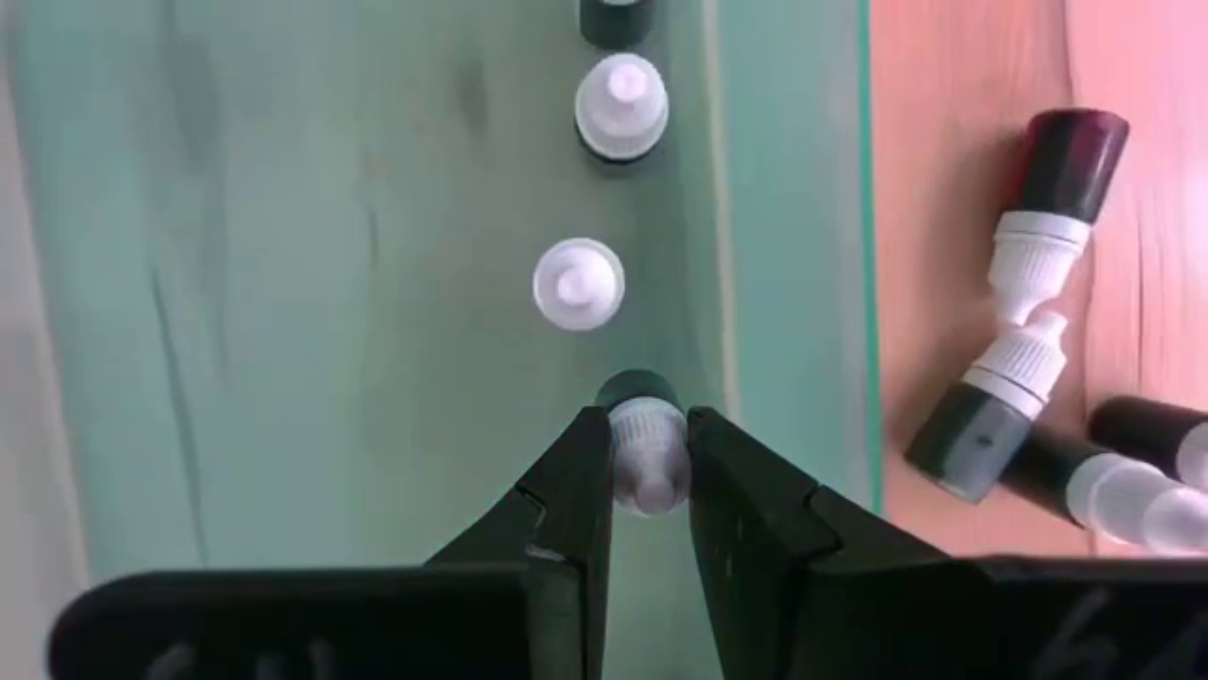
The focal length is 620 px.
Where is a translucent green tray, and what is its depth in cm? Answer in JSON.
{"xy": [312, 176], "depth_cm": 14.8}
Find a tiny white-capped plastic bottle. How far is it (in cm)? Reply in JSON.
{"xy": [623, 106], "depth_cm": 10.4}
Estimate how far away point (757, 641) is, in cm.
7.3
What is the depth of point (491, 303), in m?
0.151
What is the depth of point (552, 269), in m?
0.109
